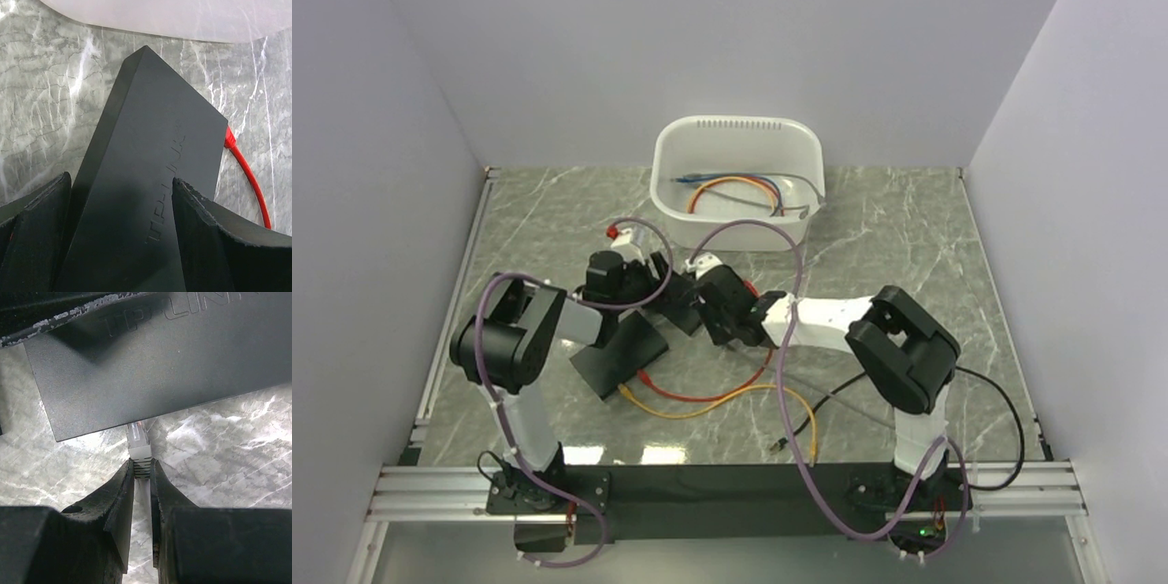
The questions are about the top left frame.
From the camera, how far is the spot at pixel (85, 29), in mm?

176 mm

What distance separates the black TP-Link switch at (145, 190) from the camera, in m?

0.156 m

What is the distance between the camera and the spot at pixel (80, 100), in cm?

16.6 cm

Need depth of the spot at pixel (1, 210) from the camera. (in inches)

3.5 in

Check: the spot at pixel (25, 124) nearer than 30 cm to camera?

yep

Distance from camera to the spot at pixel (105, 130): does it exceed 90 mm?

yep

